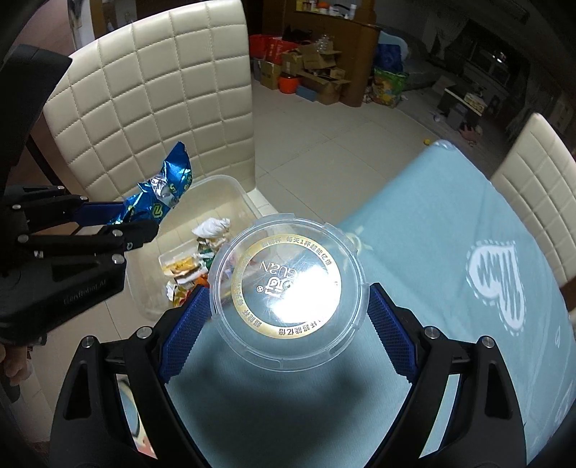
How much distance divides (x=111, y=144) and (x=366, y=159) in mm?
1497

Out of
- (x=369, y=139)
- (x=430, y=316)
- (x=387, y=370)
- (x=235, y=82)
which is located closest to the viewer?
(x=387, y=370)

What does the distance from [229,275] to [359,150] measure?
160.0 centimetres

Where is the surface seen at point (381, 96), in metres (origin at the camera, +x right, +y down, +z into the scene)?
(0.999, -1.434, 1.905)

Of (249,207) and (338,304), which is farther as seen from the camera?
(249,207)

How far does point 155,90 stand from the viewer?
27.5 cm

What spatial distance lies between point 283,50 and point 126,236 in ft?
7.387

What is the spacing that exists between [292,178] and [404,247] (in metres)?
1.145

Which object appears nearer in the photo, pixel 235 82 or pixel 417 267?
pixel 417 267

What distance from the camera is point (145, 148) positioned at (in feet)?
1.118

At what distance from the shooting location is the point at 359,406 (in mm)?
129

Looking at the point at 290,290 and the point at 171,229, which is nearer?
the point at 290,290

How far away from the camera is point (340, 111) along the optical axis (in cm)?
177.8

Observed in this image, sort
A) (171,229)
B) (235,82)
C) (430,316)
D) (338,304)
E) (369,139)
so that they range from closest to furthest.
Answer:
(338,304), (430,316), (235,82), (171,229), (369,139)

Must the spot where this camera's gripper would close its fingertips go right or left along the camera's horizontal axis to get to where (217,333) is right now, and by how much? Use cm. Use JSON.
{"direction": "left", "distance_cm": 5.7}

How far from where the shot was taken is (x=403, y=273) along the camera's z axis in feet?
0.627

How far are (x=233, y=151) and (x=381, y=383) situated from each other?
0.494 metres

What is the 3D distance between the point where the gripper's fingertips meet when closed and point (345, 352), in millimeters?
80

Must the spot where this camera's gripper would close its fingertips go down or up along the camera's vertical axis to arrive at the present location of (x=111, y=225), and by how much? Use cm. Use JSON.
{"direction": "up", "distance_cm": 4.0}

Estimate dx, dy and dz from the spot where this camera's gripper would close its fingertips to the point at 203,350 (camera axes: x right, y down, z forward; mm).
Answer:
(-68, 59, 20)

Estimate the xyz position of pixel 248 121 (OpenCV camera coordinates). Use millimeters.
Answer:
(-83, -231, 423)

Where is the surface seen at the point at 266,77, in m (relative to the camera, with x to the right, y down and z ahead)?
(-0.212, -1.581, 1.883)

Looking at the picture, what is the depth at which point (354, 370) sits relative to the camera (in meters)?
0.146

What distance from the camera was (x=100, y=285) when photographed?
6.7cm

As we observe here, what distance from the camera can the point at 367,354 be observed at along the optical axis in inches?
6.01

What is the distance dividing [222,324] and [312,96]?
2.168 meters

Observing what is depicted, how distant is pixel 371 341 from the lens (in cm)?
15.8
